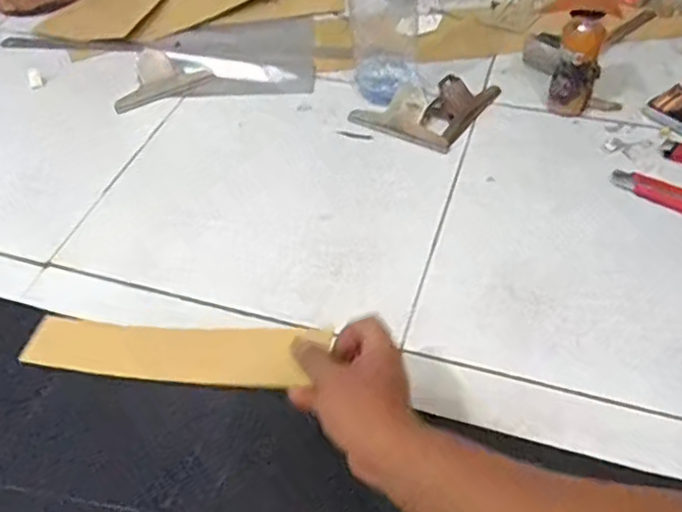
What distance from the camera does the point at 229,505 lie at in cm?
49.7

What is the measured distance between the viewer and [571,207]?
26.69 inches

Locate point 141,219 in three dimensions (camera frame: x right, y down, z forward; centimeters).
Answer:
(-22.6, -4.2, 71.3)

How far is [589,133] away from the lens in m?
0.755

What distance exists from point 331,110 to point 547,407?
47.7 centimetres

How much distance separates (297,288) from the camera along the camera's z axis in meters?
0.651

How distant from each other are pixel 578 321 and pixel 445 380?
6.05 inches

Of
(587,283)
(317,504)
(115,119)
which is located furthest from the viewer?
(115,119)

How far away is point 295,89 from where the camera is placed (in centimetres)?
85.3

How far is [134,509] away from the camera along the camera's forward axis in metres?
0.519

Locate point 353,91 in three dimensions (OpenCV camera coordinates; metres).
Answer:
(0.018, -0.222, 0.829)

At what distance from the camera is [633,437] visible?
1.671 ft

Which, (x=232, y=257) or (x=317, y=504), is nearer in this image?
(x=317, y=504)

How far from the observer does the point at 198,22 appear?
3.303 feet

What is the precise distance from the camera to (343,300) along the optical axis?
62.9 centimetres

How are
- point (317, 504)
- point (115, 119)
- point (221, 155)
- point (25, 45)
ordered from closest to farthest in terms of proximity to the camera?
point (317, 504) → point (221, 155) → point (115, 119) → point (25, 45)

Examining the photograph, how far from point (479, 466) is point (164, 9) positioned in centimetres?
89.5

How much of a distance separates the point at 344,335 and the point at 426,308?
0.153 metres

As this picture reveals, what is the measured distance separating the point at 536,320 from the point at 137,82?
652 millimetres

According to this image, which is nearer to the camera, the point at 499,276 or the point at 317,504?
the point at 317,504

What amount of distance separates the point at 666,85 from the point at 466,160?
13.12 inches

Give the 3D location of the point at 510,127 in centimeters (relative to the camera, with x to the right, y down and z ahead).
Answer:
(21.3, -16.2, 76.3)

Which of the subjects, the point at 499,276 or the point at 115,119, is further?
the point at 115,119
